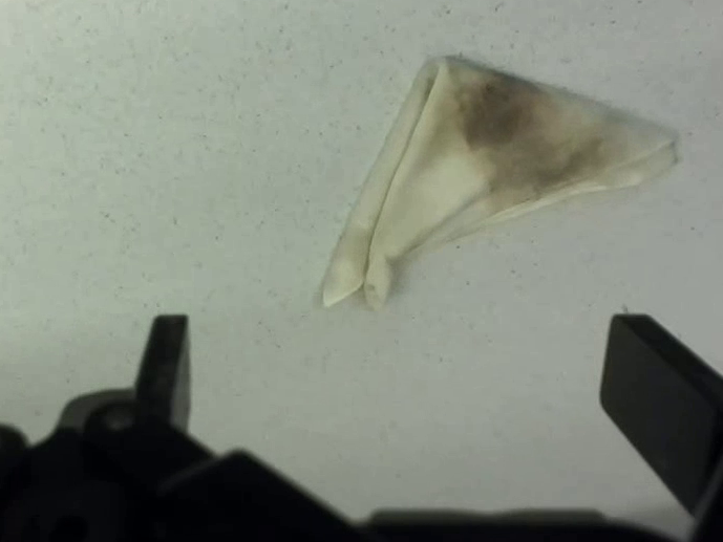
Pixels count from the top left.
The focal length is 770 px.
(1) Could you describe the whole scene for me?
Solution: A folded, off-white cloth with a dark brownish stain lies on a pale, speckled surface. Dark gripper parts show at the lower left, lower right and along the bottom edge. Nothing else is lying on the surface.
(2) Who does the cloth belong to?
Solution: The photo can't tell me that.
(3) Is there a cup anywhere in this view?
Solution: No, there isn't.
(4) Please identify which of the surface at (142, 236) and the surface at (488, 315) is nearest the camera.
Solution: The surface at (142, 236).
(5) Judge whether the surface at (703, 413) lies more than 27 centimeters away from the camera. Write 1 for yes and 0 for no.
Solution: 0
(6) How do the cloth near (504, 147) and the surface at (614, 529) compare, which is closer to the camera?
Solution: The surface at (614, 529).
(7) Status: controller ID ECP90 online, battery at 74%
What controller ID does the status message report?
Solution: ECP90
